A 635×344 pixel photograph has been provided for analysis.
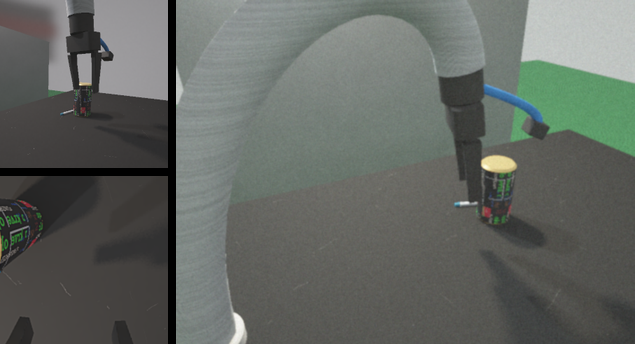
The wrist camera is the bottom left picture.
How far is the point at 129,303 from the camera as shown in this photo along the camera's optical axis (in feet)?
0.796

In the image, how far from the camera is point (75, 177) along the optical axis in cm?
18.5

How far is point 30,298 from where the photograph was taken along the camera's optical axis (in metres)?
0.237

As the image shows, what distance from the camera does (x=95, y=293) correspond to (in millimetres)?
236

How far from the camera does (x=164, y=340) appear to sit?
27.5 cm

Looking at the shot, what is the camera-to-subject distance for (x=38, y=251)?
0.214 meters

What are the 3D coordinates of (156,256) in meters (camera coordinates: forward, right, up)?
(0.218, 0.108, 0.007)

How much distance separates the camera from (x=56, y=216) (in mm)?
200

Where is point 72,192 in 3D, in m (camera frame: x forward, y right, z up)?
(0.191, -0.014, 0.087)

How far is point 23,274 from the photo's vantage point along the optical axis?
22.4 centimetres

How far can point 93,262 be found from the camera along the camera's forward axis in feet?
0.723
